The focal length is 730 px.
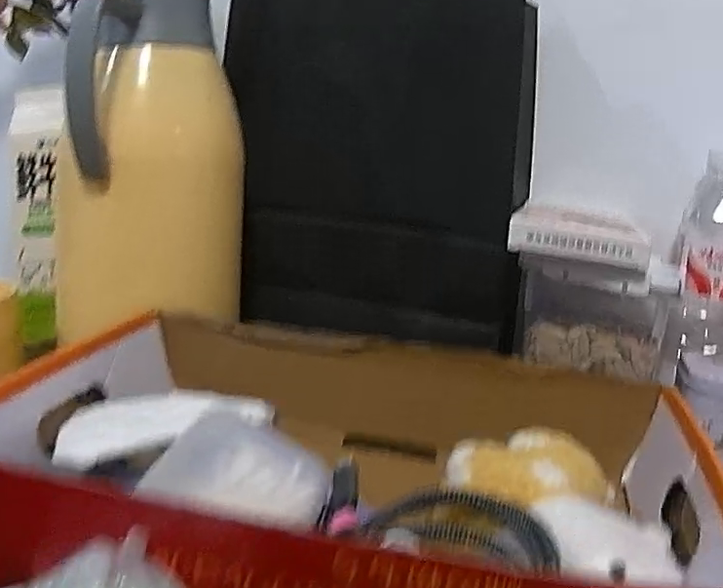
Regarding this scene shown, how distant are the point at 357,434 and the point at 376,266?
16.0 centimetres

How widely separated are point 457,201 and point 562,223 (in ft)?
0.272

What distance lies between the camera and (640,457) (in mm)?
397

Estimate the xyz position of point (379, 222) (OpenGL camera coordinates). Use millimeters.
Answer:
(14, 55, -559)

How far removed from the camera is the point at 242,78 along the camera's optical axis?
583 millimetres

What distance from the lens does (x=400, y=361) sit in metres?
0.431

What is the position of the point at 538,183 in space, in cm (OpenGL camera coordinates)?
(15.6, 10.1, -62.6)

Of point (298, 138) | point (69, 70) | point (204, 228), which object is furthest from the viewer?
point (298, 138)

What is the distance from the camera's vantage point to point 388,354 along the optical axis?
1.414 ft

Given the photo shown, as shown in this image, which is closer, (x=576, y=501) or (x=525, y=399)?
(x=576, y=501)

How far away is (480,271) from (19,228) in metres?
0.389

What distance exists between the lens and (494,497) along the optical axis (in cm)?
28.1

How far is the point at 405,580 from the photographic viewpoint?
0.679 feet

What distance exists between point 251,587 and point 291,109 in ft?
1.417

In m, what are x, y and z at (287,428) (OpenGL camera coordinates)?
(-0.046, -0.085, -0.452)

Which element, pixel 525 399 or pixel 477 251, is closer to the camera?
pixel 525 399

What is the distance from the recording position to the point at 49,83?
0.771m

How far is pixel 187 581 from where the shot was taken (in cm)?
22.5

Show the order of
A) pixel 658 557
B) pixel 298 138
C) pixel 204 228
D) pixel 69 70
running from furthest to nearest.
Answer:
pixel 298 138, pixel 204 228, pixel 69 70, pixel 658 557

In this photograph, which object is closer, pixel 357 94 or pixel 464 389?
pixel 464 389

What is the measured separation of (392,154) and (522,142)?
9.9 centimetres

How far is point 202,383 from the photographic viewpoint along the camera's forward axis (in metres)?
0.462

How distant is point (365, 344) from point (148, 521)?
227 millimetres
